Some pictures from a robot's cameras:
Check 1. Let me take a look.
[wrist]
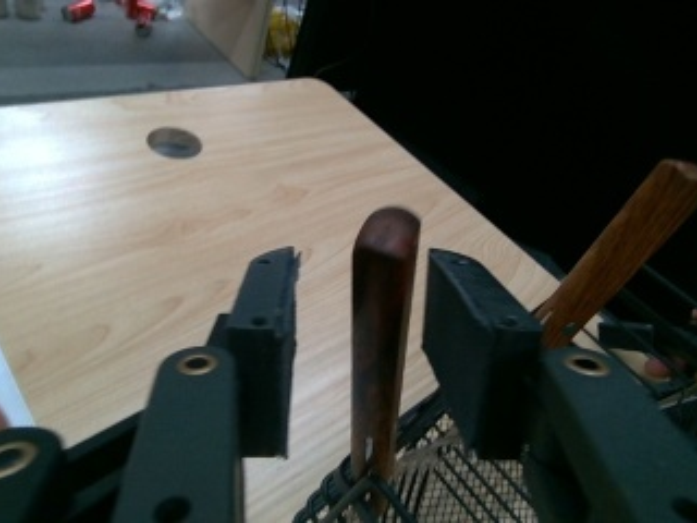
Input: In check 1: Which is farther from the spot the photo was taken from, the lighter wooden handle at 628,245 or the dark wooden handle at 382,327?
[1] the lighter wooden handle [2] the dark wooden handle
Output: [1]
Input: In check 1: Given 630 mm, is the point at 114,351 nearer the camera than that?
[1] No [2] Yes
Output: [2]
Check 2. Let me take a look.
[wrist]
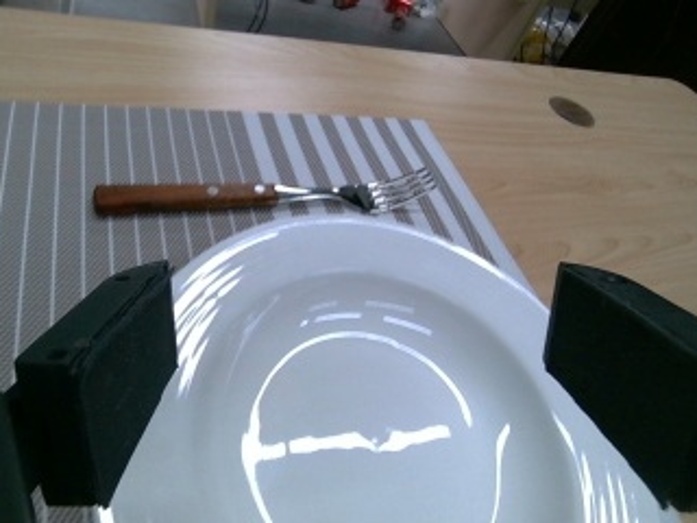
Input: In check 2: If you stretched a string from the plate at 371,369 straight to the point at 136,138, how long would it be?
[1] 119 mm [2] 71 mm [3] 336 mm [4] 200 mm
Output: [4]
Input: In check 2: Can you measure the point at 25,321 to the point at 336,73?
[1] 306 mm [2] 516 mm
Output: [1]
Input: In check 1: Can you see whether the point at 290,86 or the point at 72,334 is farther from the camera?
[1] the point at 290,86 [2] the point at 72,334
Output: [1]
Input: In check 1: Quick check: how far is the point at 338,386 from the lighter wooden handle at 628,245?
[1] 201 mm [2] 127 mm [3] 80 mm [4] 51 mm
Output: [1]
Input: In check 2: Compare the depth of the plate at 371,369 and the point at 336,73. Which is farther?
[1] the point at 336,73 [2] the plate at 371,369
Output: [1]
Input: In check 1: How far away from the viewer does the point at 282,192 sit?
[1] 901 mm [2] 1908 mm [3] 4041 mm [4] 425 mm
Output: [4]
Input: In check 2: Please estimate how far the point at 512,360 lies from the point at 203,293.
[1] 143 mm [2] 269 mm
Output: [1]
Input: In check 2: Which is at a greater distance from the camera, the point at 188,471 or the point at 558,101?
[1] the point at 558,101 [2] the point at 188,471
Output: [1]
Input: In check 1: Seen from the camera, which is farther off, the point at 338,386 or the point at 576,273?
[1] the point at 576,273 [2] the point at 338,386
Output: [2]
